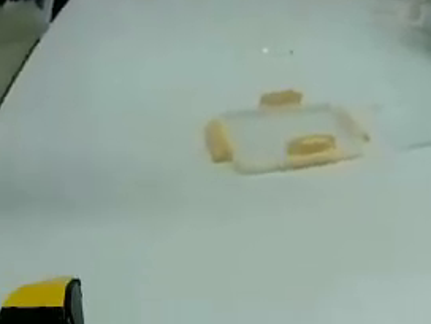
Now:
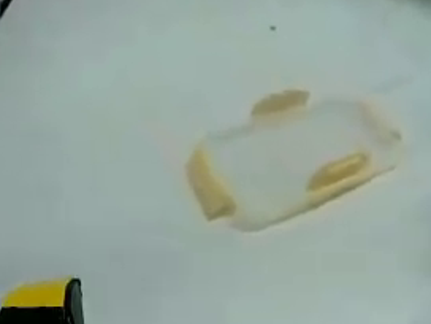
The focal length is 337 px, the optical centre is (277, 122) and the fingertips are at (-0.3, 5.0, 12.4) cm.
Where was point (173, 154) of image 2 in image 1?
[193, 120]
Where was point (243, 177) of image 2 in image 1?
[244, 141]
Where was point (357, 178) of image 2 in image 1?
[327, 156]
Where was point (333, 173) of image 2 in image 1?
[305, 145]
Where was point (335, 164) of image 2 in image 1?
[307, 138]
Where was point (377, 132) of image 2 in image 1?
[351, 131]
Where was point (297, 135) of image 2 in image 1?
[289, 123]
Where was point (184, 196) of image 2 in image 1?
[198, 145]
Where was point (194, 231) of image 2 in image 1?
[200, 168]
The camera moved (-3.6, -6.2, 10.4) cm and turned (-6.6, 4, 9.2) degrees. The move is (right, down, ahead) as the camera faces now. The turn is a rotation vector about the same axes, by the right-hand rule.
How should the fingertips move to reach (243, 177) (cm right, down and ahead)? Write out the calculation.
Match in image 1: (244, 141)
Lens distortion: small
With the camera's turn undone = (244, 141) rotated by (6.6, -4, -9.2) degrees = (221, 109)
Shift in y = 109 − 177 = -68 px
Pixels from centre = 109 − 122 = -13 px
Depth = (focal length × move down − pixels from centre × move ahead) ÷ shift = (337 × (-6.2) − (-13) × 10.4) ÷ (-68) = (-2089.4 − (-135.2)) ÷ (-68) = -1954.2 ÷ (-68) = 28.7 cm
Right of the camera = (x − centre x) × depth ÷ focal length = (243 − 277) × 28.7 ÷ 337 = -2.9 cm
Down from the camera = (y − centre y) × depth ÷ focal length = (177 − 122) × 28.7 ÷ 337 = 4.7 cm
Offset = (right, down, depth) − fingertips = (-2.9, 4.7, 28.7) − (-0.3, 5.0, 12.4) = (-2.6, -0.3, 16.3) cm
Is that point where the fingertips would close? no
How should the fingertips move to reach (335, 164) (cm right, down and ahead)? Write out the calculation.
Match in image 1: (307, 138)
Lens distortion: small
With the camera's turn undone = (307, 138) rotated by (6.6, -4, -9.2) degrees = (283, 96)
Shift in y = 96 − 164 = -68 px
Pixels from centre = 96 − 122 = -26 px
Depth = (focal length × move down − pixels from centre × move ahead) ÷ shift = (337 × (-6.2) − (-26) × 10.4) ÷ (-68) = (-2089.4 − (-270.4)) ÷ (-68) = -1819 ÷ (-68) = 26.8 cm
Right of the camera = (x − centre x) × depth ÷ focal length = (335 − 277) × 26.8 ÷ 337 = 4.6 cm
Down from the camera = (y − centre y) × depth ÷ focal length = (164 − 122) × 26.8 ÷ 337 = 3.3 cm
Offset = (right, down, depth) − fingertips = (4.6, 3.3, 26.8) − (-0.3, 5.0, 12.4) = (4.9, -1.7, 14.4) cm
Is that point where the fingertips would close? no
